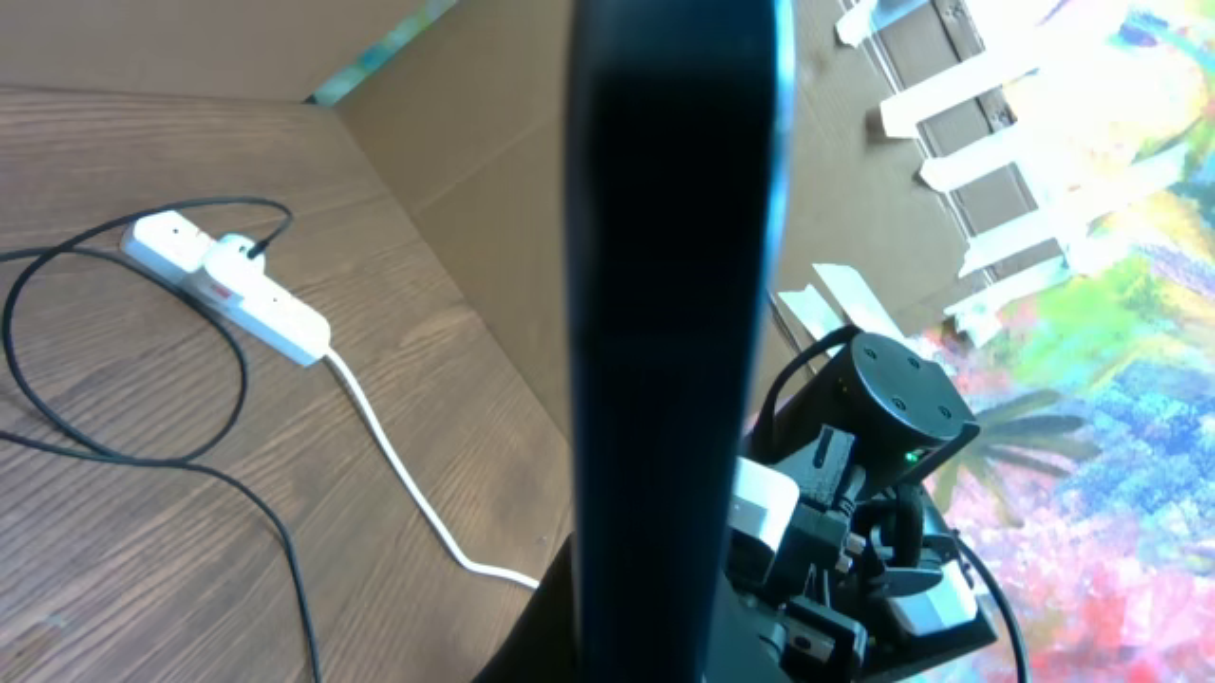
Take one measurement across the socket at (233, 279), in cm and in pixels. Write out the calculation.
Physical span ≈ 6.3 cm
Edge pixels: (214, 311), (247, 258)
Span in pixels = sqrt((247 - 214)^2 + (311 - 258)^2) = 62 px
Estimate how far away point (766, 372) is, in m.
1.04
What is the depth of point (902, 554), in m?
0.31
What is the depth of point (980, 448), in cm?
105.8
